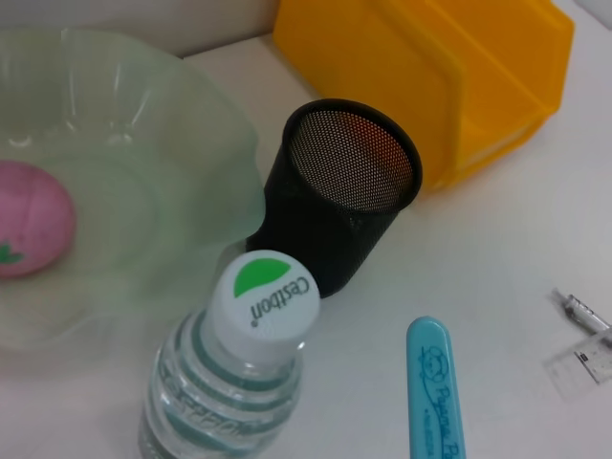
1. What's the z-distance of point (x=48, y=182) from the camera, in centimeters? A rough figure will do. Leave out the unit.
32
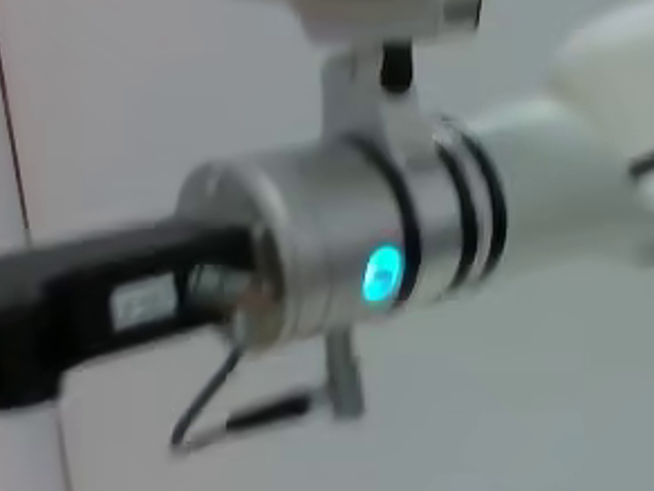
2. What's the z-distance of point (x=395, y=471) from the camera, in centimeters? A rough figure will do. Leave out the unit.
84
